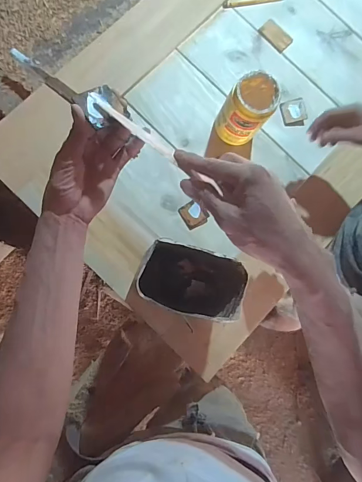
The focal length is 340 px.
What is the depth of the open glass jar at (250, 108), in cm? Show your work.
Edge pixels: (272, 77), (221, 140)
Actual size ≈ 16.9 cm
Apparent size = √((272 - 221)² + (140 - 77)²) = 81 px
Depth = focal length × actual size / apparent size = 340 × 16.9 / 81 = 70.9 cm
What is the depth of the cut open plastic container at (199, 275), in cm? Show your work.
Edge pixels: (140, 269), (244, 294)
Actual size ≈ 21.7 cm
Apparent size = √((244 - 140)² + (294 - 269)²) = 107 px
Depth = focal length × actual size / apparent size = 340 × 21.7 / 107 = 69.0 cm
